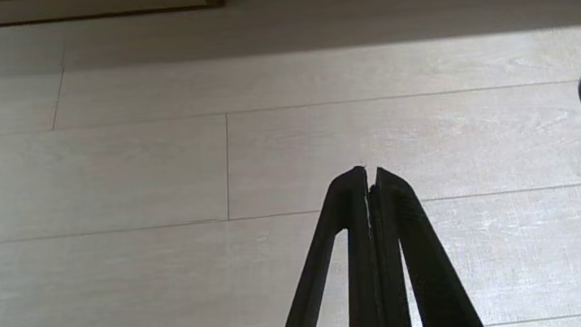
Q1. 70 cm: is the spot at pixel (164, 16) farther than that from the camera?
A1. Yes.

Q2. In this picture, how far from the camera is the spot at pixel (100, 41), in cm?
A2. 100.2 cm.

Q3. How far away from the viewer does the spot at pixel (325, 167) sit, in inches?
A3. 32.4 in.

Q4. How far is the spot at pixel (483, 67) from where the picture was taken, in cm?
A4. 91.1 cm.

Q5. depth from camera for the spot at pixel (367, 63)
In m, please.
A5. 0.933 m.

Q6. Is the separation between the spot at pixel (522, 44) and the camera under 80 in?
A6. Yes.

